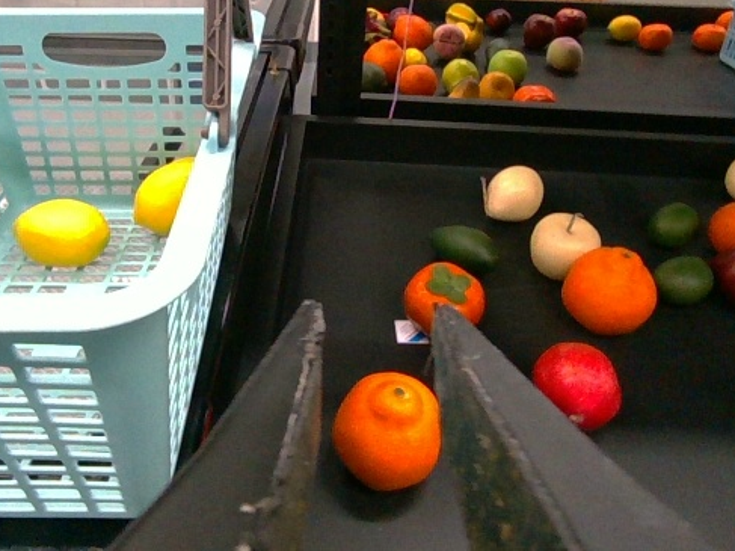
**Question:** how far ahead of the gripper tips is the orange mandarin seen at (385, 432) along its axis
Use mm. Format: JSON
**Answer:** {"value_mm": 245}

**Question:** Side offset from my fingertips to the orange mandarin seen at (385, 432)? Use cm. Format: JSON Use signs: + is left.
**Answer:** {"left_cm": -4.4}

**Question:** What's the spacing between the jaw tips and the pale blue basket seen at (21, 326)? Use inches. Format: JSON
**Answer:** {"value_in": 5.4}

